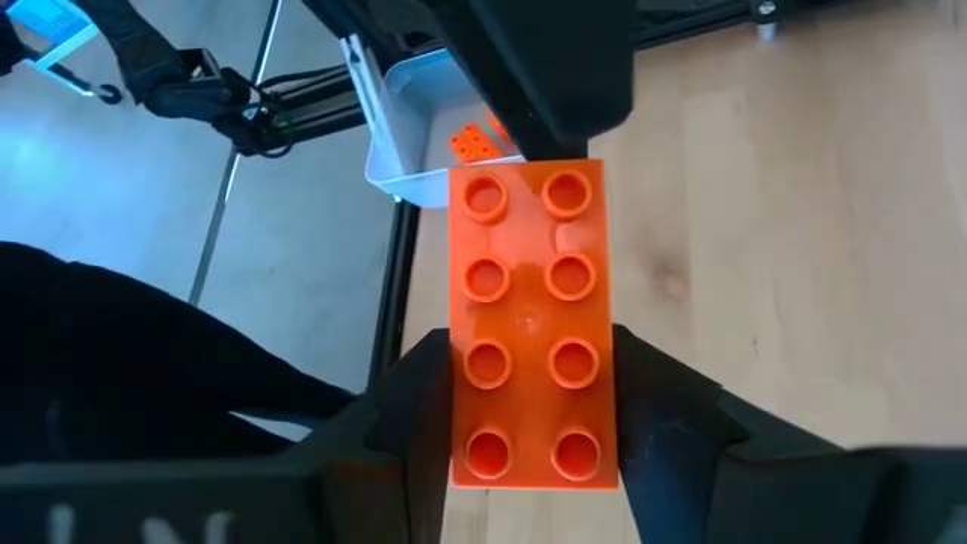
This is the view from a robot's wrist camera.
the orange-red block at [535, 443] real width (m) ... 0.031
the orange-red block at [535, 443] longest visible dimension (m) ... 0.064
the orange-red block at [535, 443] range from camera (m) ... 0.094
